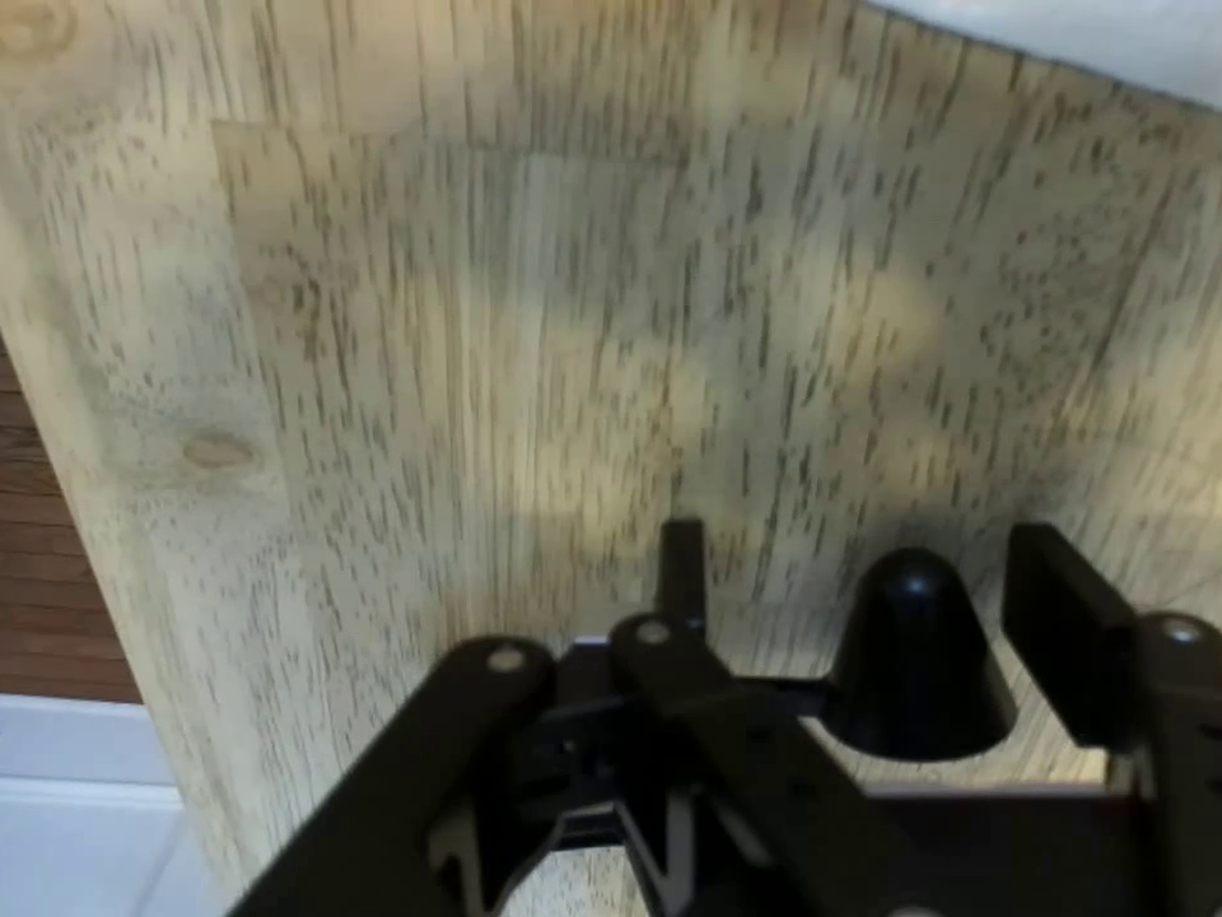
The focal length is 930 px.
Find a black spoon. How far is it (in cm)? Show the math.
Position in the image: (917, 680)
Edge pixels: (846, 623), (963, 758)
Span in the image = sqrt((963 - 846)^2 + (758 - 623)^2) = 179 px
Actual span ≈ 3.0 cm
Depth = focal length * actual span / span in the image = 930 * 3.0 / 179 = 15.6 cm
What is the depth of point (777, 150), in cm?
12.7
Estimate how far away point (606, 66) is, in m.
0.120
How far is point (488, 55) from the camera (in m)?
0.119
